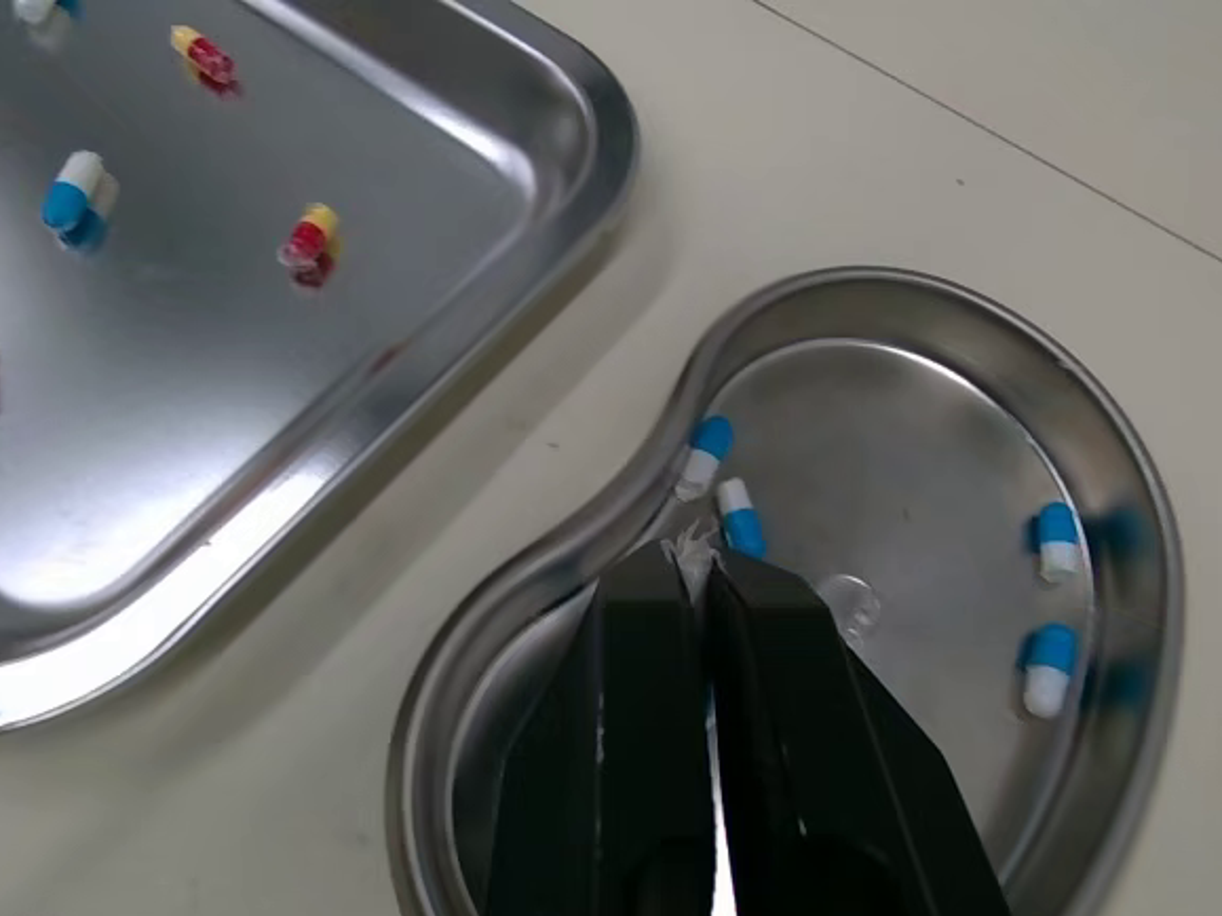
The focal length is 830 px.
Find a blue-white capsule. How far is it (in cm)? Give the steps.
Location: (714, 437)
Edges: (681, 500), (723, 417)
Span in the image = sqrt((723 - 681)**2 + (500 - 417)**2) = 93 px
Actual span ~ 2.2 cm
Distance = focal length * actual span / span in the image = 830 * 2.2 / 93 = 19.6 cm
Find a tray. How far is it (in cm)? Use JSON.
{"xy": [188, 395], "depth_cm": 19.0}
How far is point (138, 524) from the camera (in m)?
0.175
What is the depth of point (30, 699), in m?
0.137
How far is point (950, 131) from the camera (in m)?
0.255
